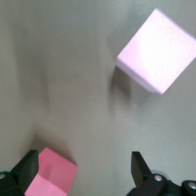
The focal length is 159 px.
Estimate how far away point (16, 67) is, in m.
0.237
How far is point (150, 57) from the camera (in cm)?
15.6
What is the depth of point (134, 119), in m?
0.227
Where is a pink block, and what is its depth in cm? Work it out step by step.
Location: (159, 51)
Endpoints: (134, 35), (181, 72)
Apparent size = √((181 − 134)² + (72 − 35)²) = 60 px
Actual size ≈ 5.9 cm
Distance = focal length × actual size / apparent size = 159 × 5.9 / 60 = 15.6 cm
